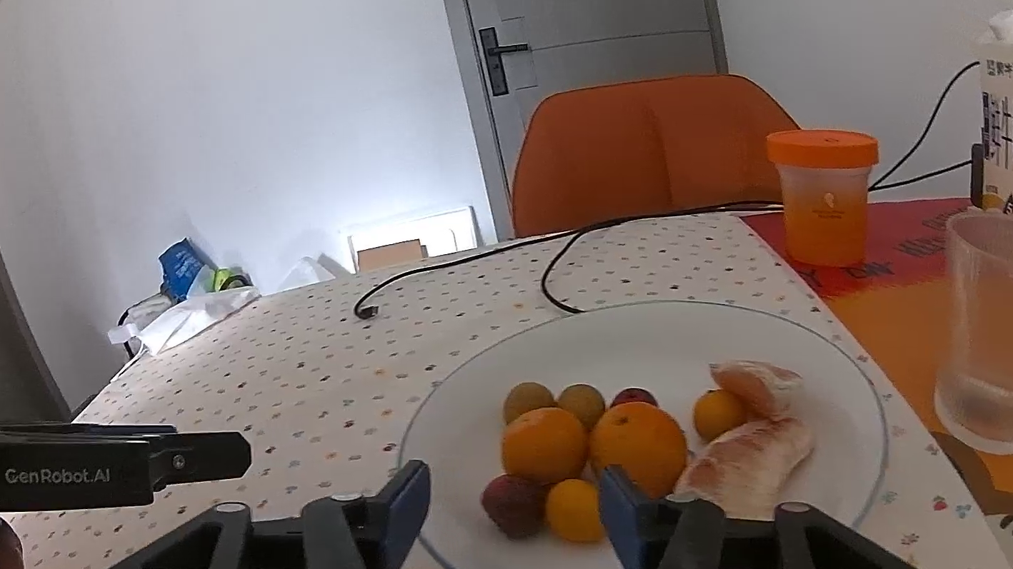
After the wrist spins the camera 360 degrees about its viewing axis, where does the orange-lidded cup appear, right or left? right
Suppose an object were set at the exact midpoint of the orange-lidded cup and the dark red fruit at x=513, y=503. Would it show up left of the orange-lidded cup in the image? yes
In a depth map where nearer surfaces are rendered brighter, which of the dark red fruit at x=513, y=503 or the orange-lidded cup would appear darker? the orange-lidded cup
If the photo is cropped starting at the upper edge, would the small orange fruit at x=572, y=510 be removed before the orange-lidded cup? no
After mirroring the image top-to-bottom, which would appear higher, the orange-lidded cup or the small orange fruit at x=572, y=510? the small orange fruit
